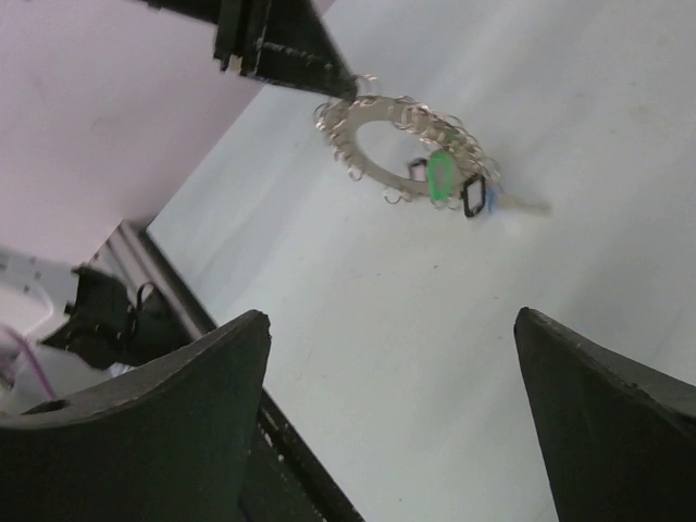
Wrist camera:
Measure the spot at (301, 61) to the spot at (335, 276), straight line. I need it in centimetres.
Around 24.3 centimetres.
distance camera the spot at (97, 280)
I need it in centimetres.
Around 53.1 centimetres.
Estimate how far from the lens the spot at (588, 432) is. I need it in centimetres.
Around 9.1 centimetres.
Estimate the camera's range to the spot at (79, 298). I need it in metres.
Around 0.498 metres.
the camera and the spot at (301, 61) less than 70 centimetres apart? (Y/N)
Y.
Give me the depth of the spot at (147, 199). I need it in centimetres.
Around 82.8 centimetres.
